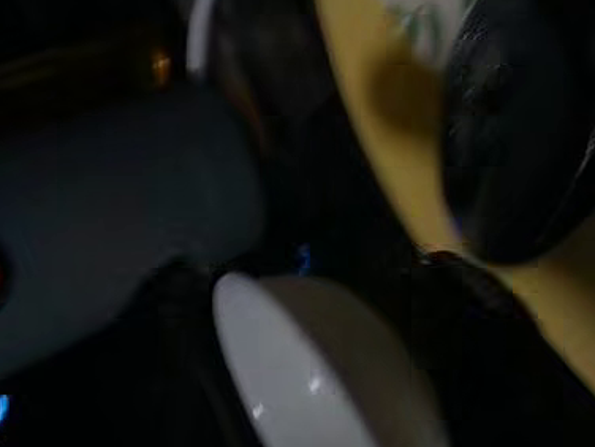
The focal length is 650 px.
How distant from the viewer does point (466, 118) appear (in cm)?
12.7

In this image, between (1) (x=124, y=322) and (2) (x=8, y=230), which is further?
(2) (x=8, y=230)

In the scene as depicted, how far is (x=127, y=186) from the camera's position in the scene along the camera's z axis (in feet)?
1.122

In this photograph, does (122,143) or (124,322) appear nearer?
(124,322)

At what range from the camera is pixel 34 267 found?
12.49 inches

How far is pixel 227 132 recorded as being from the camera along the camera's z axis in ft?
1.225

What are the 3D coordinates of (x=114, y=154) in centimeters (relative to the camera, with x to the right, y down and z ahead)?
(-10.0, -3.8, 34.3)

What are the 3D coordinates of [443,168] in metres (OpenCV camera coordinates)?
(0.032, -0.012, 0.140)

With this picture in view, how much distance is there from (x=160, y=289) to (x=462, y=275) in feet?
0.139

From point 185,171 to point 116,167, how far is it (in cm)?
3.9

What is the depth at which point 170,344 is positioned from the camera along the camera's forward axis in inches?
3.03

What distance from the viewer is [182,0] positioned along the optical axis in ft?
1.318

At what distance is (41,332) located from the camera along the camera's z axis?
0.332 metres

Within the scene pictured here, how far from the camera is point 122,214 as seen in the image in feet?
1.116

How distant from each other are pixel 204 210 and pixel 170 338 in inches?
11.44

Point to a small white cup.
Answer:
(331, 422)
